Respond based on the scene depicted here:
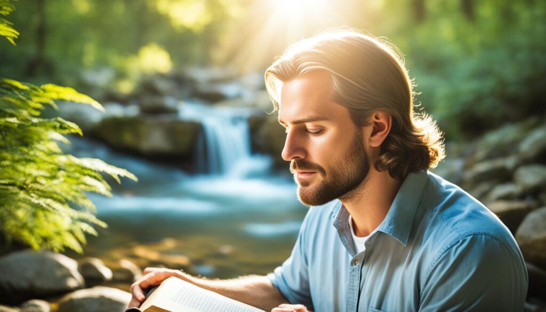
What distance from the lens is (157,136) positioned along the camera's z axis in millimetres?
12039

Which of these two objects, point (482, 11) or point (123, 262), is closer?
point (123, 262)

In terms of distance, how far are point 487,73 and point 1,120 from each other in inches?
431

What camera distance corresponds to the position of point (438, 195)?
73.4 inches

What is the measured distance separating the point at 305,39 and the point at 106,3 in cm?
2090

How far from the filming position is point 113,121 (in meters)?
12.0

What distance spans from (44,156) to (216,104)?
14.5m

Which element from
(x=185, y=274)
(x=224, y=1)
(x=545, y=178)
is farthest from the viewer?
(x=224, y=1)

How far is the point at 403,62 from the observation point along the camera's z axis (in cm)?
234

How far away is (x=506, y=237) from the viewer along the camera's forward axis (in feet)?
5.14

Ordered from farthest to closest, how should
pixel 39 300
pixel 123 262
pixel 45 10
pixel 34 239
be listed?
pixel 45 10
pixel 123 262
pixel 39 300
pixel 34 239

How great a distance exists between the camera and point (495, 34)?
43.3ft

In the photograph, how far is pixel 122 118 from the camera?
11992mm

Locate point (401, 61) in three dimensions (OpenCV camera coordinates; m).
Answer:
(0.62, -0.46, 2.23)

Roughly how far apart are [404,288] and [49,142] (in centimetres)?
215

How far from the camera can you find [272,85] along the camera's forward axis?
7.97 ft

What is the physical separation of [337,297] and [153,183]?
9219 mm

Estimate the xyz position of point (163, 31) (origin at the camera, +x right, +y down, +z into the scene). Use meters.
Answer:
(-8.87, -10.15, 37.75)

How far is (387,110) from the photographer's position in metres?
2.00

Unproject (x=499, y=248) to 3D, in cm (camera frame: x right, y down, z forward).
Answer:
(74, 30, 151)

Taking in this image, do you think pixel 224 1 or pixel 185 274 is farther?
pixel 224 1

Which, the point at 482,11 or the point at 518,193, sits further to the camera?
the point at 482,11

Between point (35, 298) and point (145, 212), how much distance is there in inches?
176
